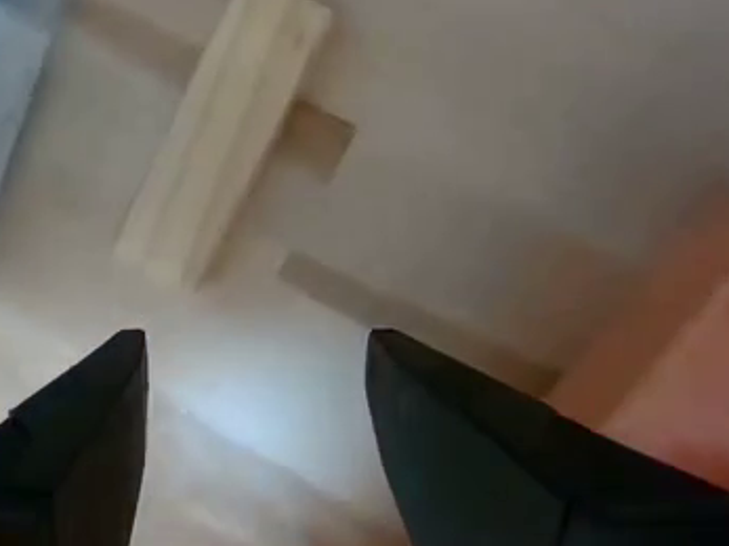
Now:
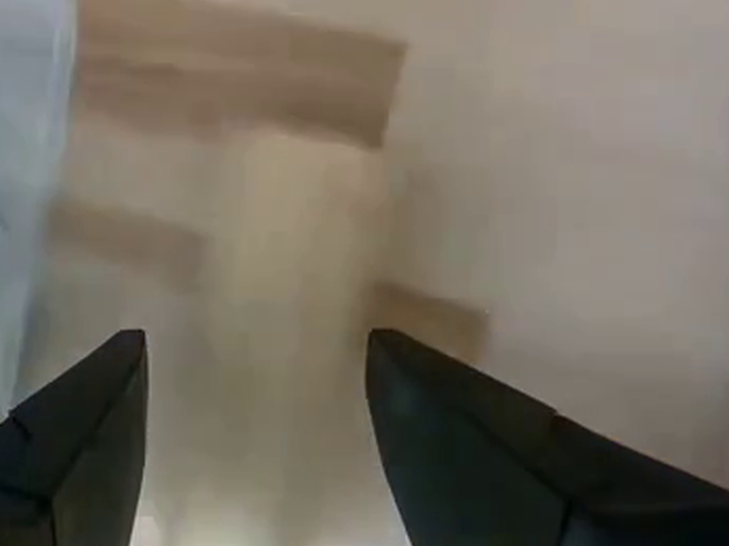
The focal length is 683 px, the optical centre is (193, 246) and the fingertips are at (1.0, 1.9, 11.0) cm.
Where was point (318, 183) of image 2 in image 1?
[270, 16]
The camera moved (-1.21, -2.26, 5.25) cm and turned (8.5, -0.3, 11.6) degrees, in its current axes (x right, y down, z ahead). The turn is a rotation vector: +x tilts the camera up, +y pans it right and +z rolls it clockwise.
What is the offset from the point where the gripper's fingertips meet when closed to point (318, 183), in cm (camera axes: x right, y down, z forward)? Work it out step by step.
Same point in image 1: (270, 16)
Lens distortion: small
With the camera's turn undone = (270, 16) rotated by (-8.5, 0.3, -11.6) degrees = (235, 113)
Shift in x = 235 - 318 = -83 px
Pixels from centre = 235 - 193 = 42 px
Depth = (focal length * move right - pixels from centre * move ahead) / shift = (683 * (-1.21) - 42 * 5.25) / (-83) = (-826.43 - 220.5) / (-83) = -1046.93 / (-83) = 12.6 cm
Right of the camera = (x - centre x) * depth / focal length = (318 - 193) * 12.6 / 683 = 2.3 cm
Down from the camera = (y - centre y) * depth / focal length = (183 - 246) * 12.6 / 683 = -1.2 cm
From the fingertips = (right, down, depth) - fingertips = (2.3, -1.2, 12.6) - (1.0, 1.9, 11.0) = (1.3, -3.1, 1.6) cm
Would closing now pinch that exact spot? no
